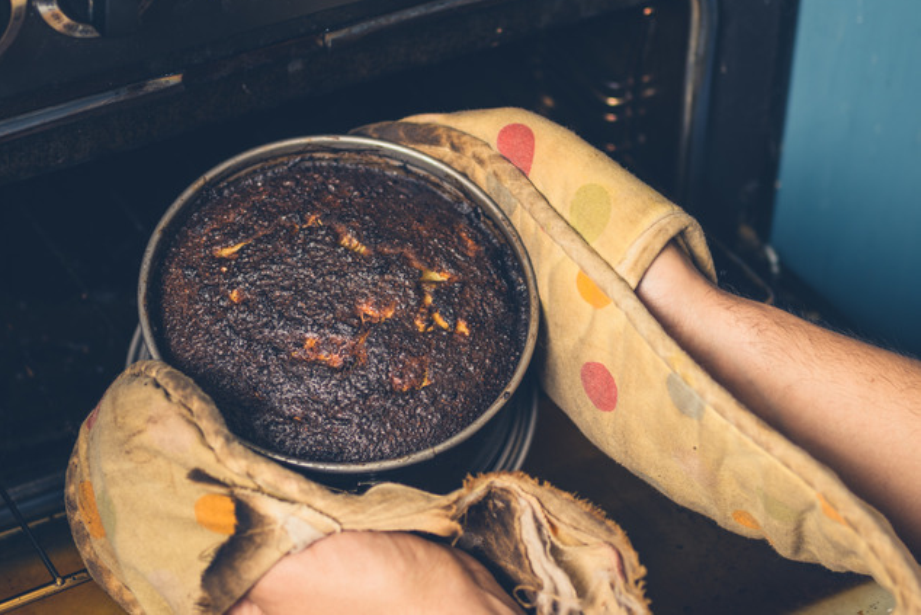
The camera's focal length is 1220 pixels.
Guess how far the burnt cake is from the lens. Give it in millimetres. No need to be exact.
About 688 mm.

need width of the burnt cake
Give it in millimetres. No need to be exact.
About 215 mm.

